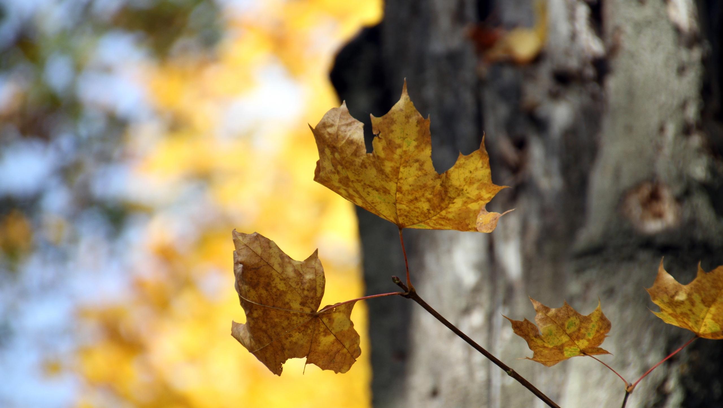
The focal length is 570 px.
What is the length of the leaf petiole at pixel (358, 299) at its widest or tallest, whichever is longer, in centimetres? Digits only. 4.6
